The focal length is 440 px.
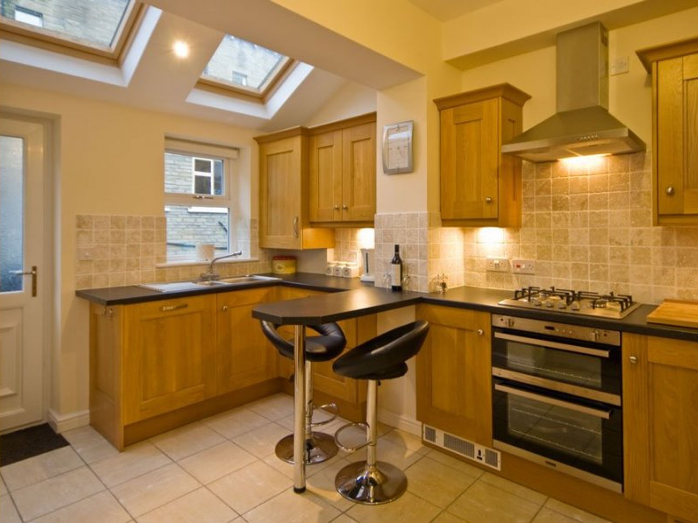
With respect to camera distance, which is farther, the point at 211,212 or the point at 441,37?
the point at 211,212

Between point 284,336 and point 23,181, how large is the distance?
2045 millimetres

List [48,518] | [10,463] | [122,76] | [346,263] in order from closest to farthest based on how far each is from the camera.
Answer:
[48,518]
[10,463]
[122,76]
[346,263]

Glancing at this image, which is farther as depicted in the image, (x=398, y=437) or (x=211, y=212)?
(x=211, y=212)

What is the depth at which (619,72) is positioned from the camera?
2425 millimetres

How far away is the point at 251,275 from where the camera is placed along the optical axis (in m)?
4.00

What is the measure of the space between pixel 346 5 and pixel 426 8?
0.74 m

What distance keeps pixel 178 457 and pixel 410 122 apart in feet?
8.30

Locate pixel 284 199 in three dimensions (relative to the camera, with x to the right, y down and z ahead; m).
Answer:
(-0.57, -0.55, 3.88)

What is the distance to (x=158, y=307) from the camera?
283 centimetres

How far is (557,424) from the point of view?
84.7 inches

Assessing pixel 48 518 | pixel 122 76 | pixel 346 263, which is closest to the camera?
pixel 48 518

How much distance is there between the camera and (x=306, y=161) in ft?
12.2

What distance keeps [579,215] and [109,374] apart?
3060mm

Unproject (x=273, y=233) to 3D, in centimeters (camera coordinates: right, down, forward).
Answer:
(-68, -26, 400)

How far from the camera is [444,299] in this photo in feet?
8.41

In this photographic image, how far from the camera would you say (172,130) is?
3.50m

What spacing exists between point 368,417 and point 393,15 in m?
2.27

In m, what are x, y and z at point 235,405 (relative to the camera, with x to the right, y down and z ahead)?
(-0.86, 1.09, 3.36)

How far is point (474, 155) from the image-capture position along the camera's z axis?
8.92 feet

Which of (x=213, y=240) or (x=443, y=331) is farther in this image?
(x=213, y=240)

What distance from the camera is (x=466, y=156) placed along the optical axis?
9.05ft

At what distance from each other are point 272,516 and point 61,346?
6.33 feet
